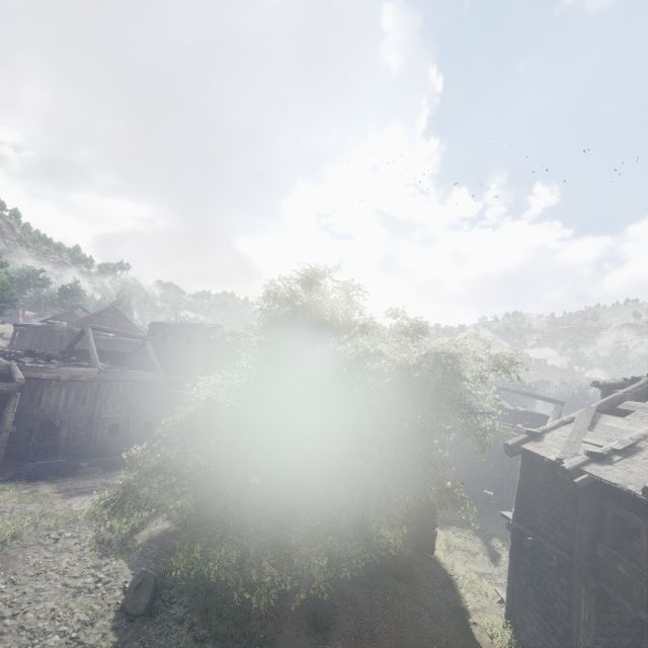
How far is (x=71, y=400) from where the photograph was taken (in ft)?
71.1

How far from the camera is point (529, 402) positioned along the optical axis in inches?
2112

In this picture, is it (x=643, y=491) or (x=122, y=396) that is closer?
(x=643, y=491)

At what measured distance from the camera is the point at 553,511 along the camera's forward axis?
10547 mm

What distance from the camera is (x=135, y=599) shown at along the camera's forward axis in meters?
9.78

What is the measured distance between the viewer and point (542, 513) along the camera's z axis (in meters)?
10.9

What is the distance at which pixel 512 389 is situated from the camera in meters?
28.3

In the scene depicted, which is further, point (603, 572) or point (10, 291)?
point (10, 291)

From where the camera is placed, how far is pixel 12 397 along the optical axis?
17.7m

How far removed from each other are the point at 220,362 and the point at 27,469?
15.9 m

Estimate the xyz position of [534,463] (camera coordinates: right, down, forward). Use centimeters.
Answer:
(755, 501, 1165)

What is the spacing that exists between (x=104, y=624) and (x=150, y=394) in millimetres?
18448

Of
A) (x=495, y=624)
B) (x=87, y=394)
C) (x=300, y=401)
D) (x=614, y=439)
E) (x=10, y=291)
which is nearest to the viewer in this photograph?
(x=300, y=401)

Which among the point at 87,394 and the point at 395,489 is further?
the point at 87,394

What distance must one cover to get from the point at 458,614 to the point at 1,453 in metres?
23.2

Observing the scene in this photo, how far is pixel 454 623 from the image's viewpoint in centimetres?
1110

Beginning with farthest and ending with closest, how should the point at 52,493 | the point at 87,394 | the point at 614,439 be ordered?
the point at 87,394, the point at 52,493, the point at 614,439

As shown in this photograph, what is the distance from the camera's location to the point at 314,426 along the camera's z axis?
8.34 metres

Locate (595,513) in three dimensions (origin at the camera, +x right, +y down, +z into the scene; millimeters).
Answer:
(7715, 5388, 9195)

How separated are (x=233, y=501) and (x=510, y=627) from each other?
37.9ft

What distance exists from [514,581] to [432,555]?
18.2ft

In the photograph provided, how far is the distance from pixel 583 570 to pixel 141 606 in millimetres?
12896

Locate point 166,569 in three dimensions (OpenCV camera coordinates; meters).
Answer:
(-5.70, 8.89, 11.73)
